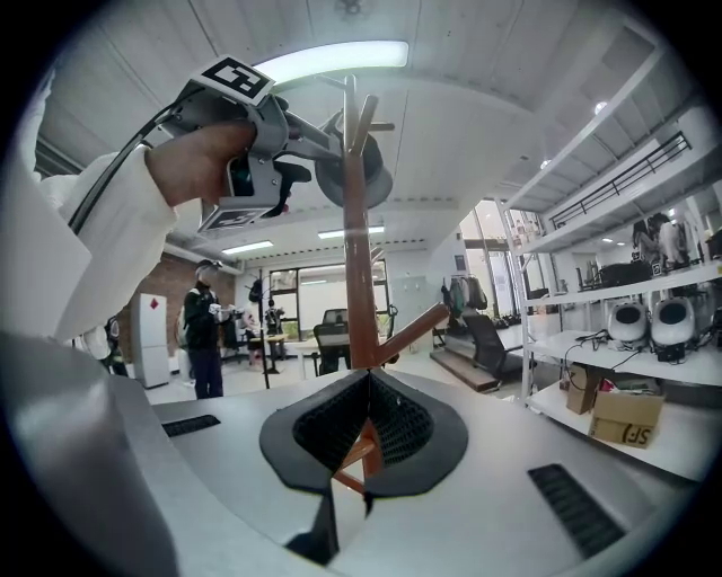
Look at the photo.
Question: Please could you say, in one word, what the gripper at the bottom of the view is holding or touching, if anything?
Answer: Nothing

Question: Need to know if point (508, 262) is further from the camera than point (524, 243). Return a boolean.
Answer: true

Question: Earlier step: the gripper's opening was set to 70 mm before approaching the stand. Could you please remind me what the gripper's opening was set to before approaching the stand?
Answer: The gripper's opening was set to 70 mm.

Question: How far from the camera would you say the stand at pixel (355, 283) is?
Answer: approximately 0.18 m

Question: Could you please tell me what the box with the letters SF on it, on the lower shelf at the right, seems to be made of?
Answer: It seems to be made of cardboard.

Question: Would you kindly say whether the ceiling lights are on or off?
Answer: They are on.

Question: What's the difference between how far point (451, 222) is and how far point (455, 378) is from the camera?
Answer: approximately 0.93 m

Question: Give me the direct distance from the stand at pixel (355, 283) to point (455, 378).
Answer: approximately 2.55 m

